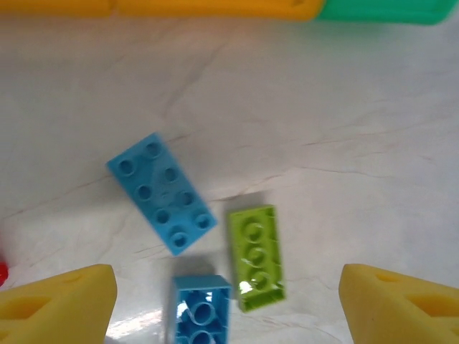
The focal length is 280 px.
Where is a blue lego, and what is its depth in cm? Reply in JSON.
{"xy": [147, 171], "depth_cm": 15.1}
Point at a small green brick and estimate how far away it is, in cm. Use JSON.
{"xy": [260, 288], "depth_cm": 18.2}
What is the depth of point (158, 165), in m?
0.153
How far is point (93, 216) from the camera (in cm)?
15.9
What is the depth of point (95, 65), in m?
0.161
